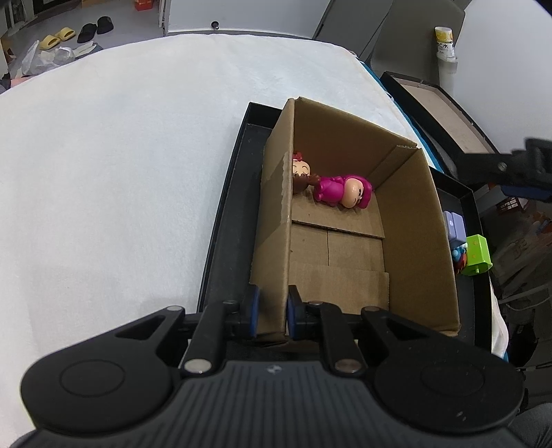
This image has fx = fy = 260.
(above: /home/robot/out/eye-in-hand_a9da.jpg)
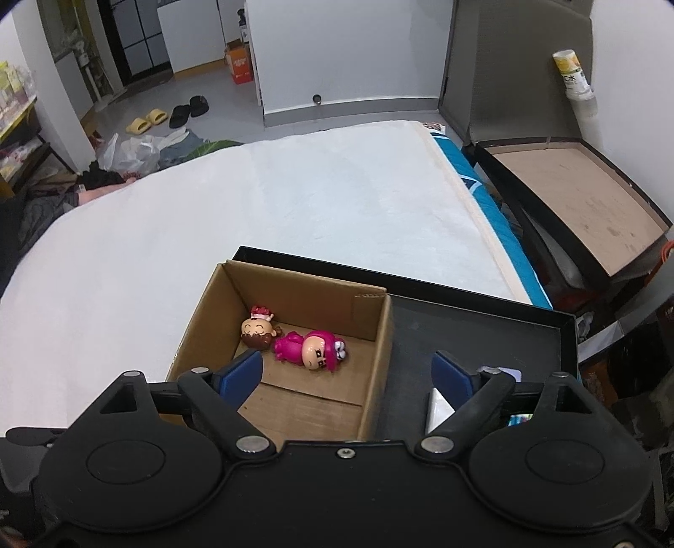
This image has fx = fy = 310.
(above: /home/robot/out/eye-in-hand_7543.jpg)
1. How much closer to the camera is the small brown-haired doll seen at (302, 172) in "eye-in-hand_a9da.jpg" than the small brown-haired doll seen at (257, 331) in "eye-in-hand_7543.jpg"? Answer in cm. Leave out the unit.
4.1
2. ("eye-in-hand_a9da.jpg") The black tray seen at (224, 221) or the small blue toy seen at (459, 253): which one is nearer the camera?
black tray
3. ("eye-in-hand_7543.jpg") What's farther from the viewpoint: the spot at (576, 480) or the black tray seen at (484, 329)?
black tray seen at (484, 329)
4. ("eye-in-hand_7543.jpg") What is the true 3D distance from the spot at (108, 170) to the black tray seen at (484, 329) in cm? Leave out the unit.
136.8
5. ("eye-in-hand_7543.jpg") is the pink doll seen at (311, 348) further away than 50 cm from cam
no
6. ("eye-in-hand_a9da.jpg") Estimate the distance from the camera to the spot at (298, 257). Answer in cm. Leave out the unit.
22.0
